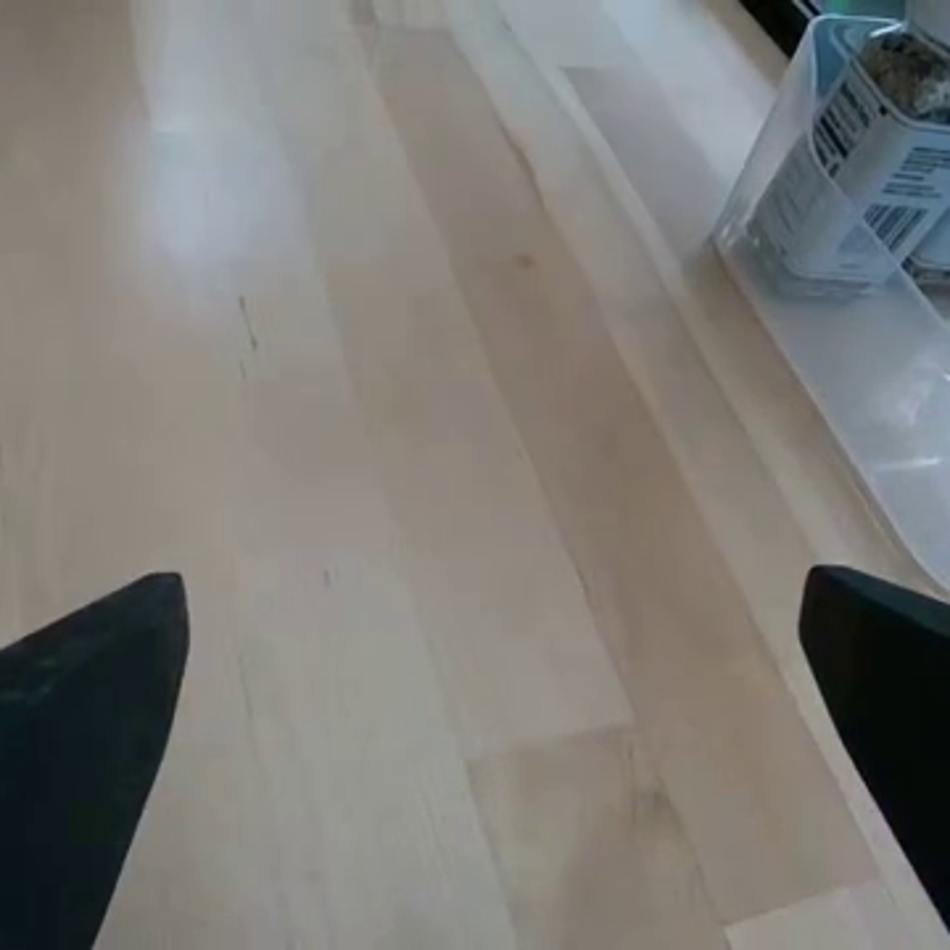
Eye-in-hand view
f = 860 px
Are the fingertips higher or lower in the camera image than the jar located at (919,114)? Lower.
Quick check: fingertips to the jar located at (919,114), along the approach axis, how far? Around 189 mm.
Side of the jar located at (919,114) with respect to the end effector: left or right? Right.
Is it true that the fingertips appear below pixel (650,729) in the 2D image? No.
